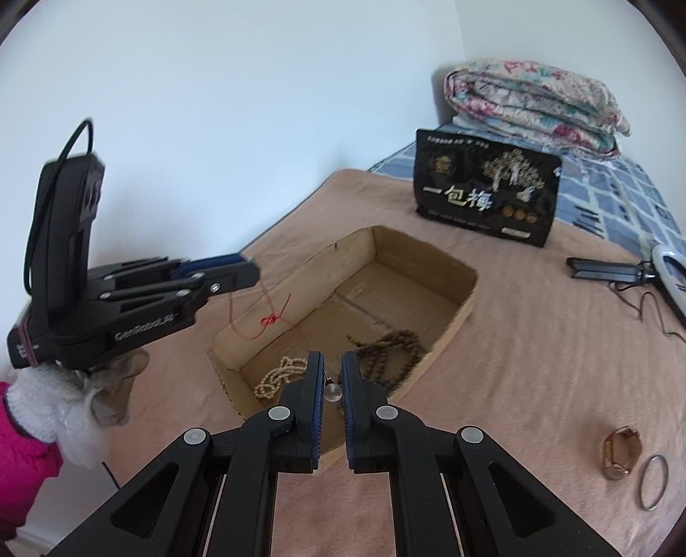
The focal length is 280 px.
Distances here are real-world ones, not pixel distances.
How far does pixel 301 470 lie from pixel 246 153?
0.485 m

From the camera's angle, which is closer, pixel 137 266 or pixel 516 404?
pixel 137 266

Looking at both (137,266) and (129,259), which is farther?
(129,259)

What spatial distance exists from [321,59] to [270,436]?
2.124 ft

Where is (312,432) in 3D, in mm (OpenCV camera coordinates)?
(-8, 43, 68)

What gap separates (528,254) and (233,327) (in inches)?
16.48

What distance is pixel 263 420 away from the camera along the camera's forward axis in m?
0.068

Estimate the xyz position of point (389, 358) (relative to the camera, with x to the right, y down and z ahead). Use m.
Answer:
(0.048, 0.082, 0.273)

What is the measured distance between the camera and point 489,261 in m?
0.357

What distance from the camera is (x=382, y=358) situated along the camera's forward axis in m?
0.271

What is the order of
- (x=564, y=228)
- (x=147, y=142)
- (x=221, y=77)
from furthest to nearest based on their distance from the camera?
(x=564, y=228), (x=221, y=77), (x=147, y=142)

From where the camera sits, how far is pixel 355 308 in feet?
1.089

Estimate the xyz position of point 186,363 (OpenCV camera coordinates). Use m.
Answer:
(-0.213, 0.116, 0.320)

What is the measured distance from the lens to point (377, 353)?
278mm

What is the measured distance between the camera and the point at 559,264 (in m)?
0.324

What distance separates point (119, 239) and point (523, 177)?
0.601 meters

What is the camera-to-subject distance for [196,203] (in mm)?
393

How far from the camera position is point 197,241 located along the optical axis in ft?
1.368

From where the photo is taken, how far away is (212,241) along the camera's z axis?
440 mm

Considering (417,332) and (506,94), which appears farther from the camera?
(506,94)

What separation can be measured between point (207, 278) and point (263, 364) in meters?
0.168

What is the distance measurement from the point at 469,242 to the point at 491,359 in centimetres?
20.2

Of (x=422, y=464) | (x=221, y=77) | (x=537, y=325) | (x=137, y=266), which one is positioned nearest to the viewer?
(x=422, y=464)
